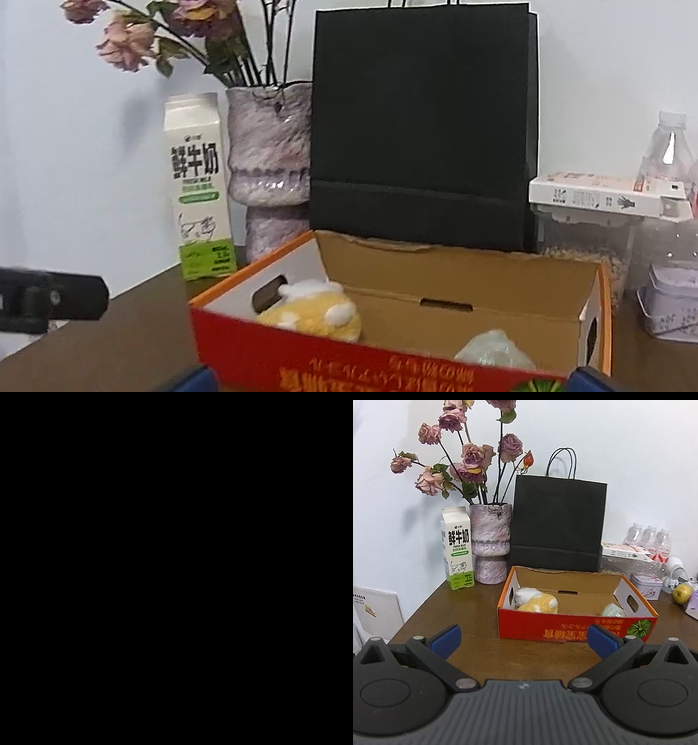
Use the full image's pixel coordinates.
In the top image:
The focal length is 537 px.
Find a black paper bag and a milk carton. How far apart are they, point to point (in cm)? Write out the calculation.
Black paper bag: pixel (426, 129), depth ≈ 55.9 cm
Milk carton: pixel (199, 197), depth ≈ 63.8 cm
Offset across the image ≈ 28.5 cm
Depth offset = 63.8 − 55.9 = 7.9 cm
Total distance = √(offset across the image² + depth offset²) = √(28.5² + 7.9²) = 29.6 cm
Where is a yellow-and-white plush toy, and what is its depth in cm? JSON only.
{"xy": [318, 309], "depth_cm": 45.5}
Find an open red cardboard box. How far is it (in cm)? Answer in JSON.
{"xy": [393, 391], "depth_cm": 37.2}
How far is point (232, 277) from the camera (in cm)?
47.5
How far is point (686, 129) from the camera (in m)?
0.555
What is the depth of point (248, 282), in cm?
49.7
